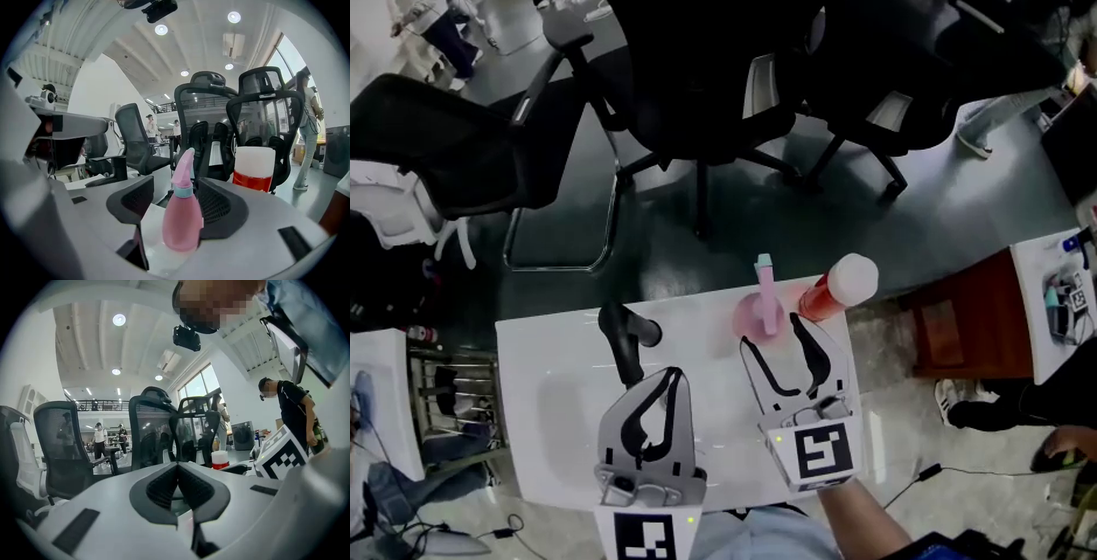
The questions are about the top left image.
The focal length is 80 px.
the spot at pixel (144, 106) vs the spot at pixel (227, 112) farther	The spot at pixel (144, 106).
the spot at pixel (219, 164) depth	1.6 feet.
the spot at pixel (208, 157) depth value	1.6 feet.
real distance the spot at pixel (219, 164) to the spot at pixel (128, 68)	21.4 feet.
